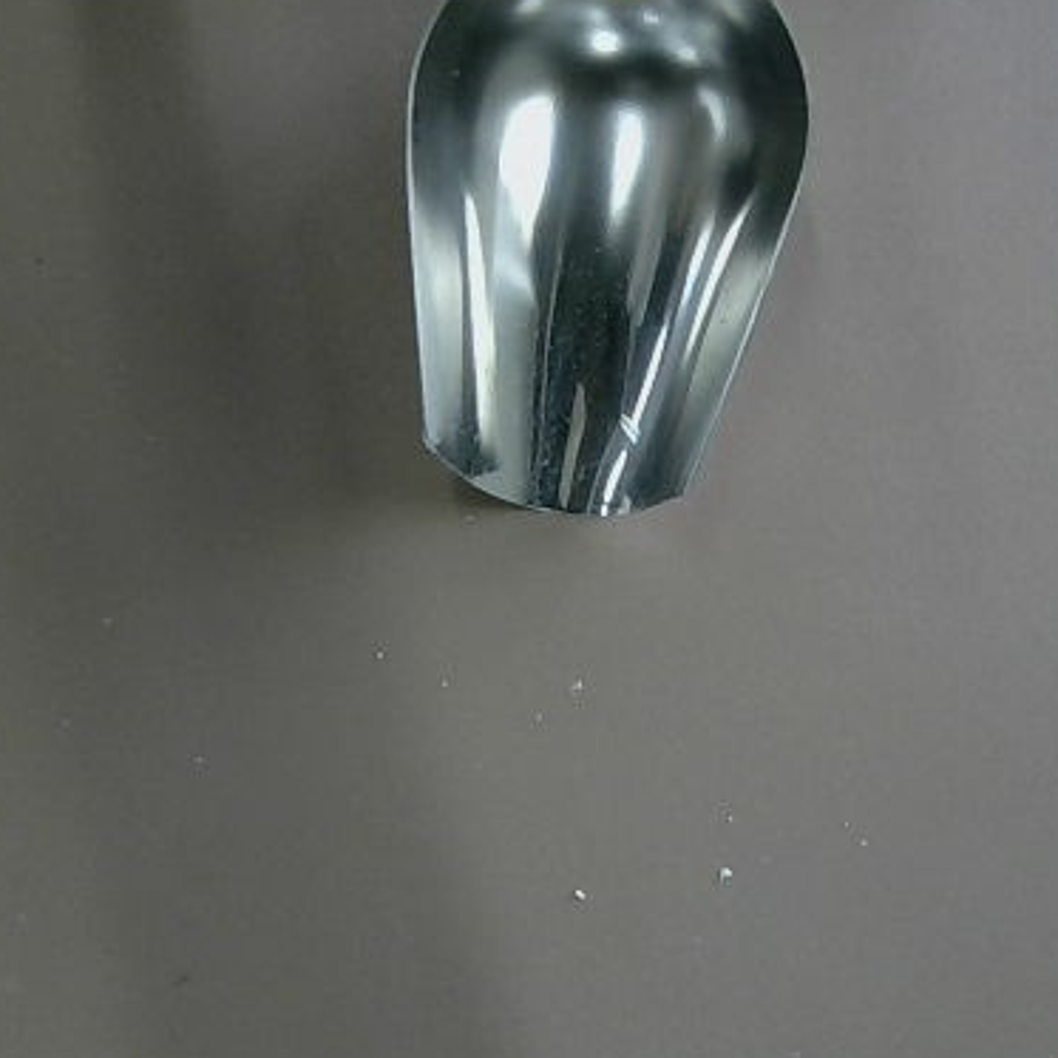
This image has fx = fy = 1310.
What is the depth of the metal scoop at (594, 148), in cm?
31.7
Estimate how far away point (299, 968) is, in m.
0.35
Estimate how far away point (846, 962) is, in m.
0.35
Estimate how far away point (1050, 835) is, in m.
0.36
